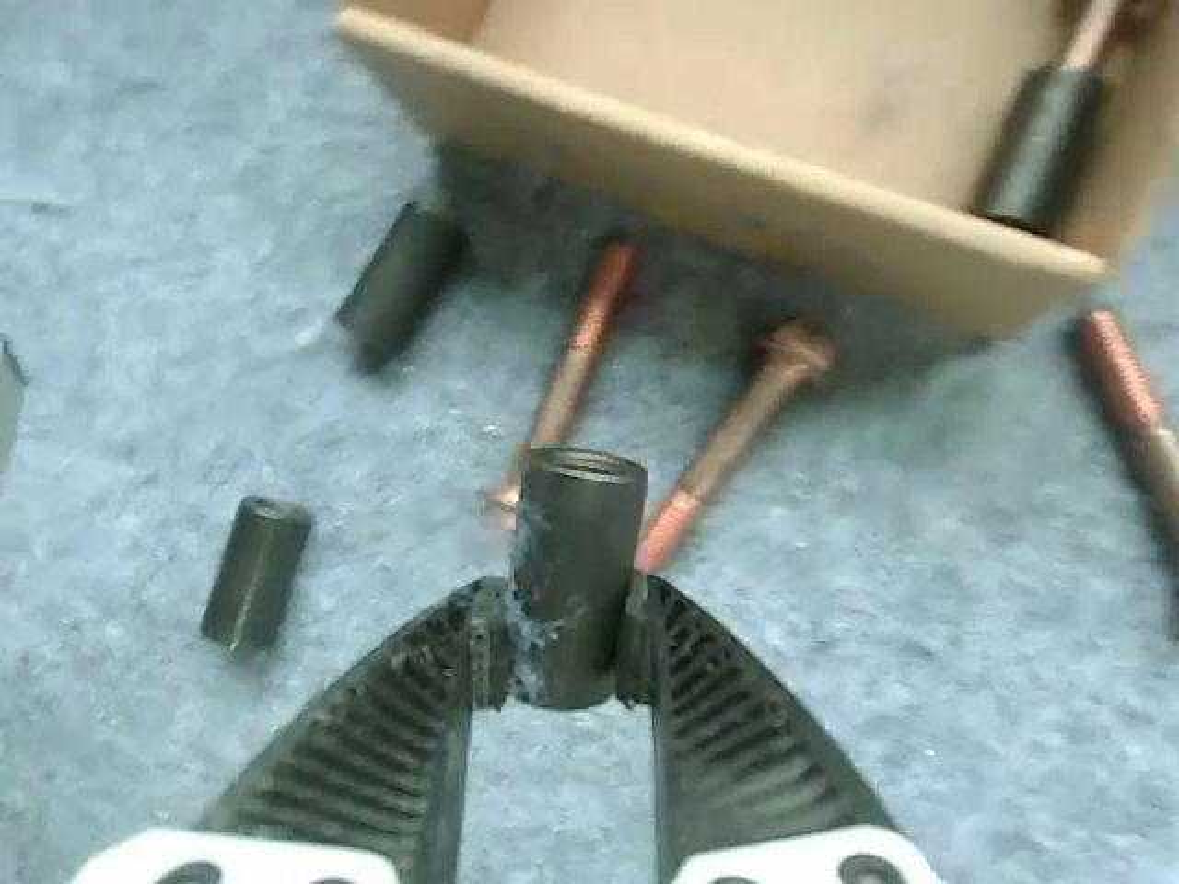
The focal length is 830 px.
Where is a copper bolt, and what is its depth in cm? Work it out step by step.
Position in the image: (612, 277)
Edges: (503, 511), (633, 245)
Size in pixels = √((633 − 503)² + (511 − 245)²) = 296 px
Physical size ≈ 7.1 cm
Distance = focal length × physical size ÷ size in pixels = 830 × 7.1 ÷ 296 = 19.9 cm
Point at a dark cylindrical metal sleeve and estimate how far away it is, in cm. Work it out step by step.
Position in the image: (579, 514)
Edges: (547, 705), (590, 451)
Size in pixels = √((590 − 547)² + (705 − 451)²) = 258 px
Physical size ≈ 3.5 cm
Distance = focal length × physical size ÷ size in pixels = 830 × 3.5 ÷ 258 = 11.3 cm
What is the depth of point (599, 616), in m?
0.11
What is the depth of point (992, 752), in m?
0.18
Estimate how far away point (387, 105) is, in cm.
21.8
